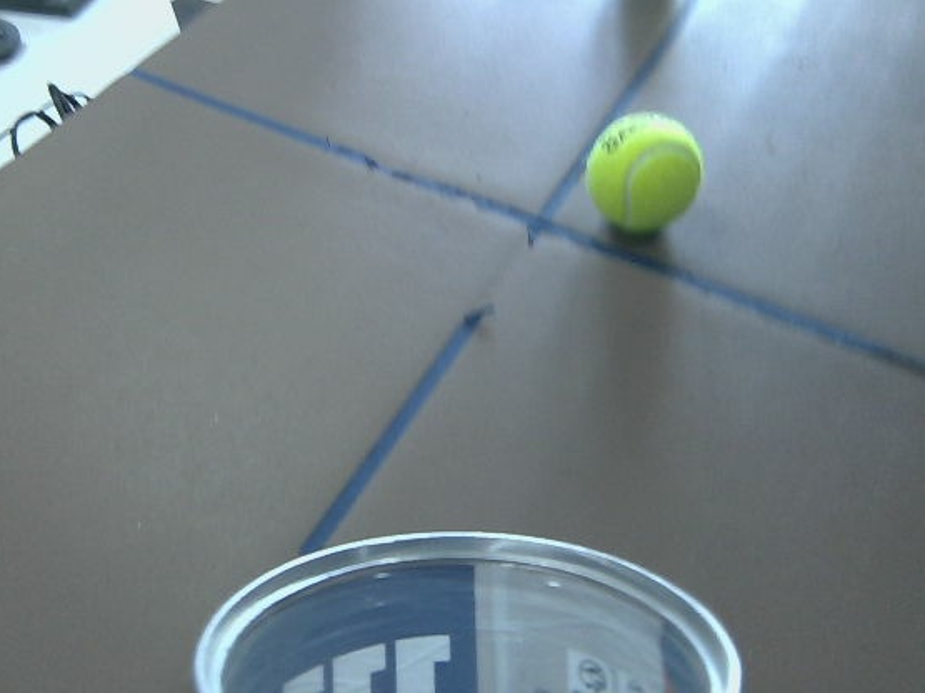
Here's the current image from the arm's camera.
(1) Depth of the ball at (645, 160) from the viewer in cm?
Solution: 45.8 cm
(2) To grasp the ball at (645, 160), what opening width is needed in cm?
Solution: 6.9 cm
